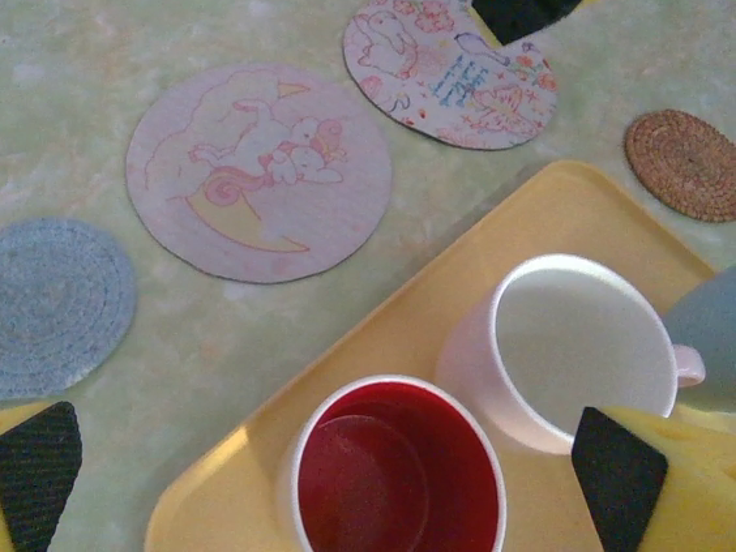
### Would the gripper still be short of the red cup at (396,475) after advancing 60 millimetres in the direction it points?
Yes.

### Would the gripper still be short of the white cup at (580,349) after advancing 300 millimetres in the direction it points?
No.

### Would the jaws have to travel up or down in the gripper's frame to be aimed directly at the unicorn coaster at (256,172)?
down

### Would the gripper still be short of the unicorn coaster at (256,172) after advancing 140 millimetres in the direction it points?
Yes.

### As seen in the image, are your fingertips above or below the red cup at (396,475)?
Above.

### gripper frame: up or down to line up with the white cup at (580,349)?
down

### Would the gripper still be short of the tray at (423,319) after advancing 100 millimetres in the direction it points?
Yes.

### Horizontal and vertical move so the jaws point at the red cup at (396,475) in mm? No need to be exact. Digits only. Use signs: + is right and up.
[37, -162]

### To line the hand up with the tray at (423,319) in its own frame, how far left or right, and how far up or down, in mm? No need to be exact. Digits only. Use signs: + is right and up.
[59, -123]

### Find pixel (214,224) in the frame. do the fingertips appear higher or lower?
Lower.

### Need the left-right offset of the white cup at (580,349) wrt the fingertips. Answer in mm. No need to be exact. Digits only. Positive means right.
126

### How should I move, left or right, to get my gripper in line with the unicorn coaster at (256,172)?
left

